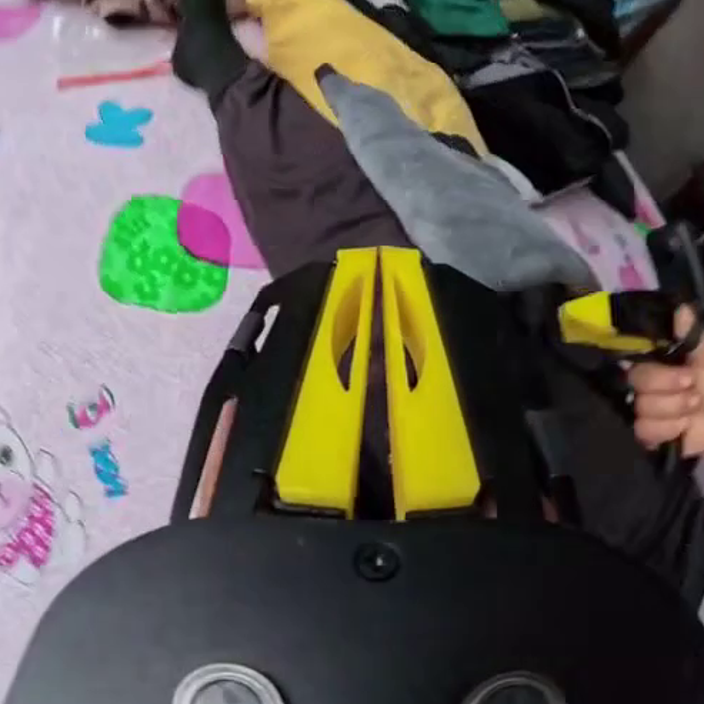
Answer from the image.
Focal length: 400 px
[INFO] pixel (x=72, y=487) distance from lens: 11.1 in
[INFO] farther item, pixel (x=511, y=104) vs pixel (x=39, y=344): pixel (x=511, y=104)
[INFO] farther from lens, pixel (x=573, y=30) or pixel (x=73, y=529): pixel (x=573, y=30)
